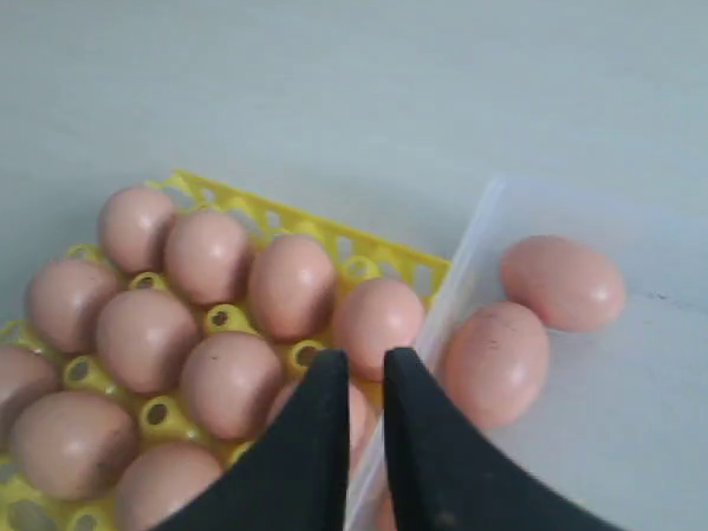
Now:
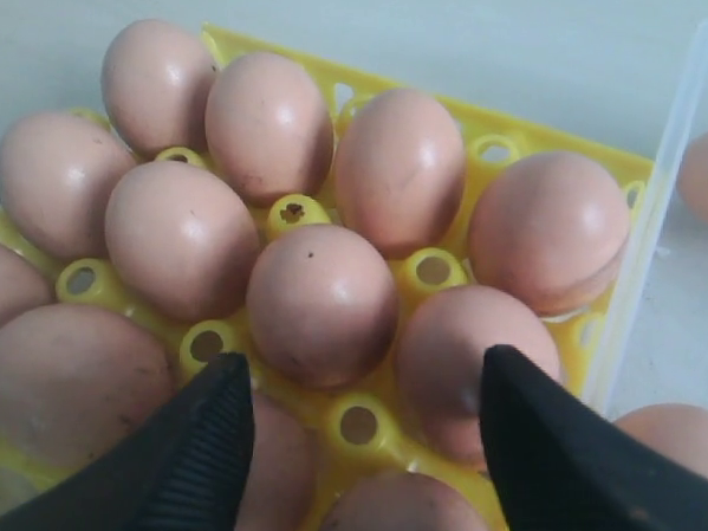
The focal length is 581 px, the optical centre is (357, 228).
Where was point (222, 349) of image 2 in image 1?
[168, 415]
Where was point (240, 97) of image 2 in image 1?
[184, 243]
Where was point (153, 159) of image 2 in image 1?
[130, 282]
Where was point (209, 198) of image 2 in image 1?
[161, 315]
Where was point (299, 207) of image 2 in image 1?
[224, 314]
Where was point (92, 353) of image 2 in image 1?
[83, 422]
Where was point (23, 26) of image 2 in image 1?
[46, 158]
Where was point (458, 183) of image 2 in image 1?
[329, 294]
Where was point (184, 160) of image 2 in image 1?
[151, 282]
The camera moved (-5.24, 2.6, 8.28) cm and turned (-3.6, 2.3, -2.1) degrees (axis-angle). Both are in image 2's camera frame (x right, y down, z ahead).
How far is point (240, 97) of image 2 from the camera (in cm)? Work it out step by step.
In image 1: (184, 243)
Lens distortion: small
Without the rotation = (184, 243) rotated by (3.6, -2.3, 2.1) degrees = (158, 200)
Disparity in y = 200 - 97 = 103 px
Pixels from centre = 200 - 228 = -28 px
Depth = (focal length * move down - pixels from centre * move ahead) / disparity = (581 * 2.6 - (-28) * 8.28) / 103 = (1510.6 - (-231.84)) / 103 = 1742.44 / 103 = 16.9 cm
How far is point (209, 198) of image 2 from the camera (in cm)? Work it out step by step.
In image 1: (161, 315)
Lens distortion: small
Without the rotation = (161, 315) rotated by (3.6, -2.3, 2.1) degrees = (134, 271)
Disparity in x = 134 - 209 = -75 px
Pixels from centre = 134 - 357 = -223 px
Depth = (focal length * move right - pixels from centre * move ahead) / disparity = (581 * (-5.24) - (-223) * 8.28) / (-75) = (-3044.44 - (-1846.44)) / (-75) = -1198 / (-75) = 16.0 cm
